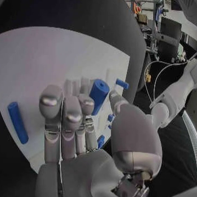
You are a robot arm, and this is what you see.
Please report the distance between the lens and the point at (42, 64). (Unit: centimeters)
approx. 8.2 centimeters

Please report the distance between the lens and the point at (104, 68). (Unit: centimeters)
approx. 18.2 centimeters

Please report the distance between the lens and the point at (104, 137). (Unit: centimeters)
approx. 33.9 centimeters

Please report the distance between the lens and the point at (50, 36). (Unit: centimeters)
approx. 7.6 centimeters

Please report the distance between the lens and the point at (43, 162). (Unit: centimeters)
approx. 11.9 centimeters

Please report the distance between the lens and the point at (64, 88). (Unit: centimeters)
approx. 12.0 centimeters

